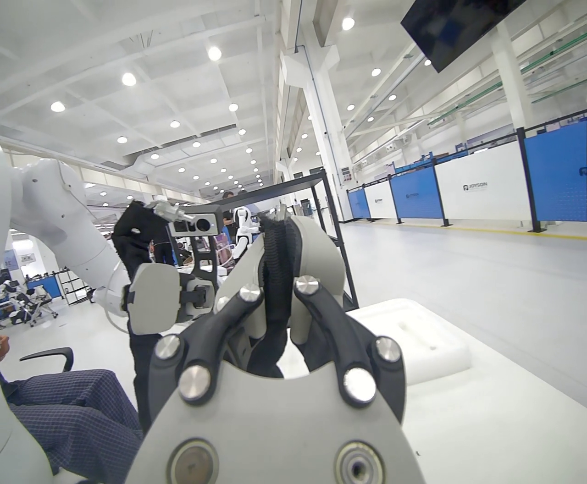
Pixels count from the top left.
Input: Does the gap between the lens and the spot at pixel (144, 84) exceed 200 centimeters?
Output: Yes.
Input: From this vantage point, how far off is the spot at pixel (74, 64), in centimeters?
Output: Approx. 303.7 centimeters.
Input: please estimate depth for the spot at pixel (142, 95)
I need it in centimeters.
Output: Approx. 406.2 centimeters.
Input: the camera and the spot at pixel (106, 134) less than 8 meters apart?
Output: Yes.
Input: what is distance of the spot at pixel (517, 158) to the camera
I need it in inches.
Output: Approx. 83.4 inches.
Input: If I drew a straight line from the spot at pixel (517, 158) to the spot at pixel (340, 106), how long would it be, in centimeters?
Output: Approx. 419.6 centimeters.
